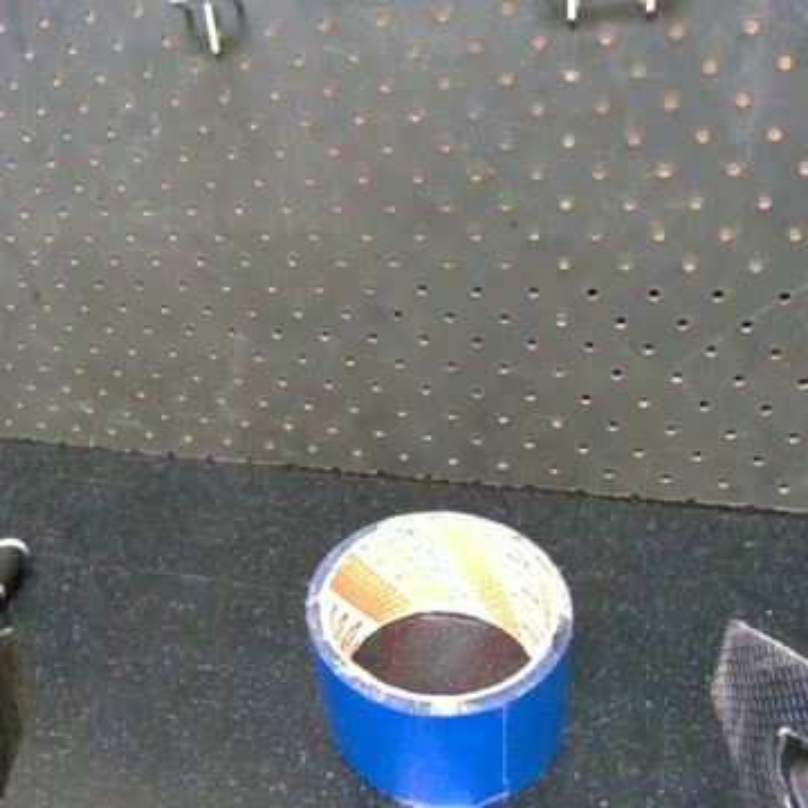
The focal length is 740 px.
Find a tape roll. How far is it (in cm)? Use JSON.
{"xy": [450, 750], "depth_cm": 22.3}
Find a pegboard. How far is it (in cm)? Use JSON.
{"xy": [663, 256], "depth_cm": 31.9}
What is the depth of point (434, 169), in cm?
33.1
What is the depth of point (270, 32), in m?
0.326
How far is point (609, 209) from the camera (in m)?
0.317
